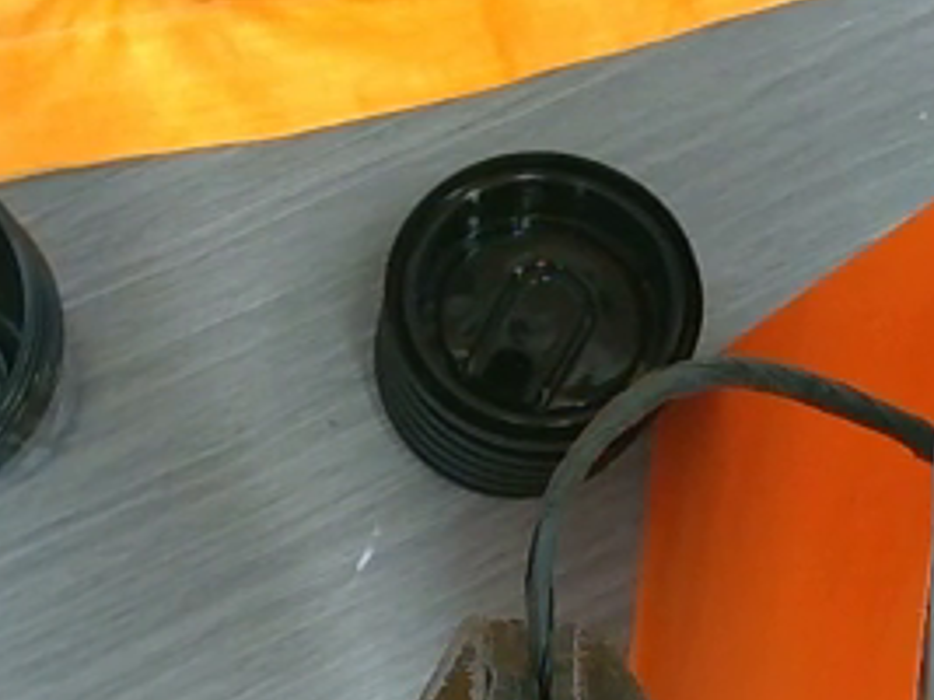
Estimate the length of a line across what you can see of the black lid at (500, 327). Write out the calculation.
Physical size ≈ 10.2 cm
Opposite edges: (395, 425), (647, 192)
Apparent size = √((647 − 395)² + (425 − 192)²) = 343 px
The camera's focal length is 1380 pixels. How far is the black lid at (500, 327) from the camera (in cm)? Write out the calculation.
Depth = focal length × physical size / apparent size = 1380 × 10.2 / 343 = 41.0 cm
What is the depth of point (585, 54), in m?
0.48
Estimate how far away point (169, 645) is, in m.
0.44
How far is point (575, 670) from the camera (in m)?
0.12
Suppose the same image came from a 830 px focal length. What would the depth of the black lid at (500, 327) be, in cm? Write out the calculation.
Depth = focal length × physical size / apparent size = 830 × 10.2 / 343 = 24.7 cm
